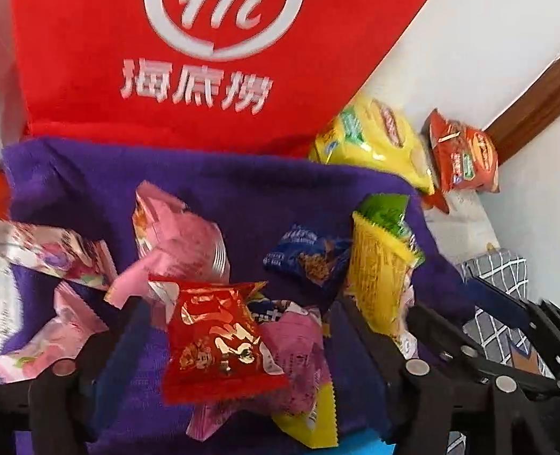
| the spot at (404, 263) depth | 214 mm. |
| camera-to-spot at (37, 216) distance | 154 mm. |
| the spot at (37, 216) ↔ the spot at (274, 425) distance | 187 mm. |
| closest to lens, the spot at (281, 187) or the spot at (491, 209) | The spot at (281, 187). |
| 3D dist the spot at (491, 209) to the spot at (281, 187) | 531 mm. |
